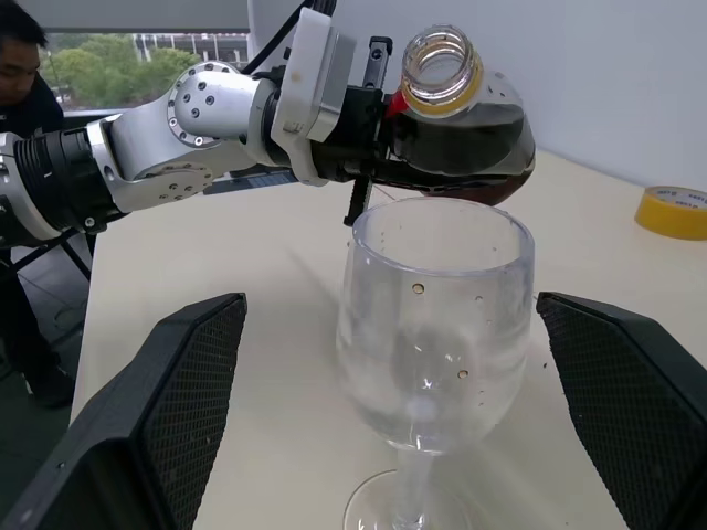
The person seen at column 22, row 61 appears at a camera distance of 35.6 in.
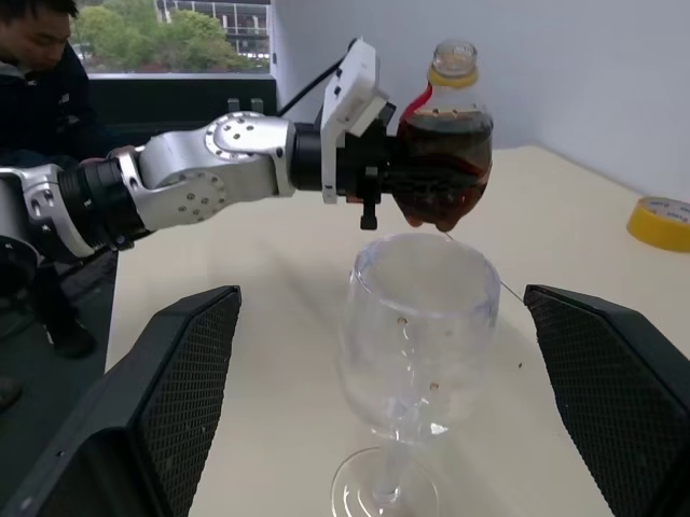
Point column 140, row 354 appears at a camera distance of 2.6 in.
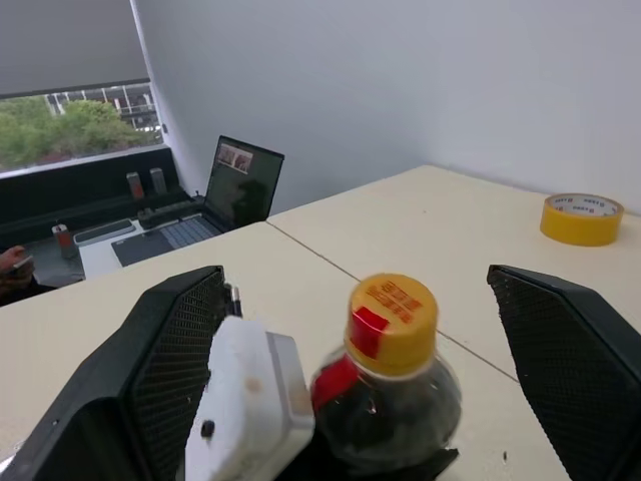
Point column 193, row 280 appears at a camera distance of 3.4 in.
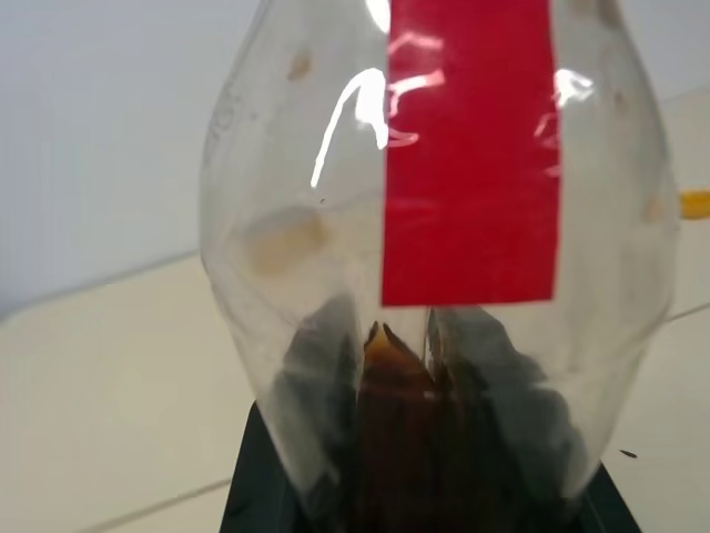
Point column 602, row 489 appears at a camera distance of 2.6 in.
